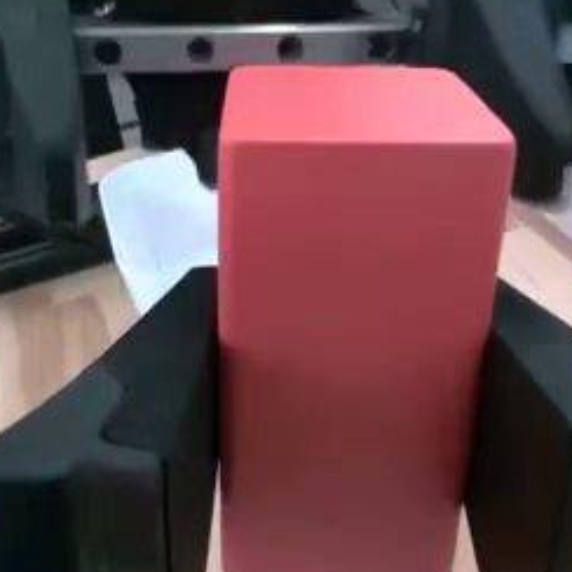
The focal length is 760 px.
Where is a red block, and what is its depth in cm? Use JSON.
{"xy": [366, 153], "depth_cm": 7.4}
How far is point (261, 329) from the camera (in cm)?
8.0
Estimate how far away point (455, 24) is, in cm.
14.8
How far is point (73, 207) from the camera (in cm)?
13.2
